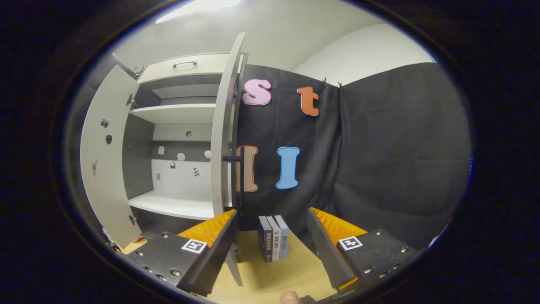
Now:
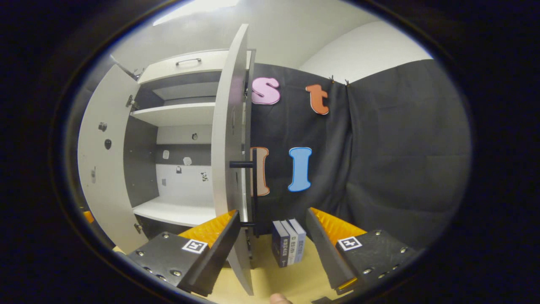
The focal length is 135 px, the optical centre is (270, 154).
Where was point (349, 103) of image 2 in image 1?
[341, 105]
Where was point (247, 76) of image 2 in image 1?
[238, 79]
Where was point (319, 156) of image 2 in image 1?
[307, 156]
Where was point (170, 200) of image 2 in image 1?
[163, 193]
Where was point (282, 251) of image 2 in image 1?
[265, 245]
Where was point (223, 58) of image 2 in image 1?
[220, 61]
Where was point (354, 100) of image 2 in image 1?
[345, 102]
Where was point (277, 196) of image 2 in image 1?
[265, 193]
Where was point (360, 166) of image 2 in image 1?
[348, 166]
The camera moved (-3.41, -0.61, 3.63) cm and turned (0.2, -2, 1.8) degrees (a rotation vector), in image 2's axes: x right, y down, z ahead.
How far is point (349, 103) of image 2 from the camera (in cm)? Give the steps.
In image 1: (341, 105)
Lens distortion: too large to triangulate
Depth by eye ~ 80.2 cm
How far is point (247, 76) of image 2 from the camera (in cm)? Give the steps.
In image 1: (238, 79)
Lens distortion: too large to triangulate
Depth by eye ~ 35.8 cm
